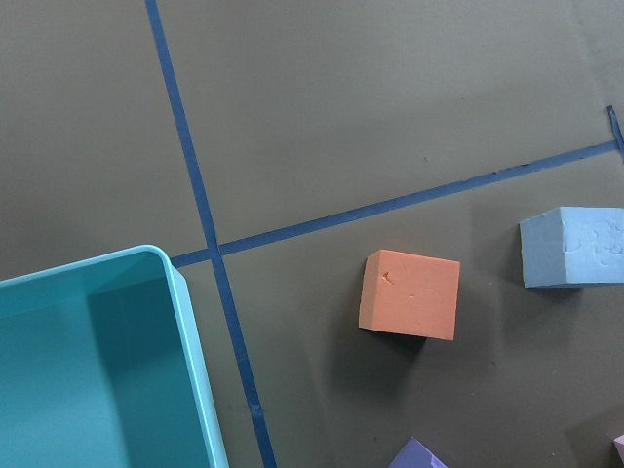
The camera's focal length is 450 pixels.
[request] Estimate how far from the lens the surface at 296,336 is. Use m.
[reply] It's 0.386 m away.
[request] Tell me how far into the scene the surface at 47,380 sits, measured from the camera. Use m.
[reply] Approximately 0.360 m.
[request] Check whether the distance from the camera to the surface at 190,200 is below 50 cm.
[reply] yes
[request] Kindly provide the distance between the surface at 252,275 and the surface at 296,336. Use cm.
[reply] Somewhere around 6.5 cm.
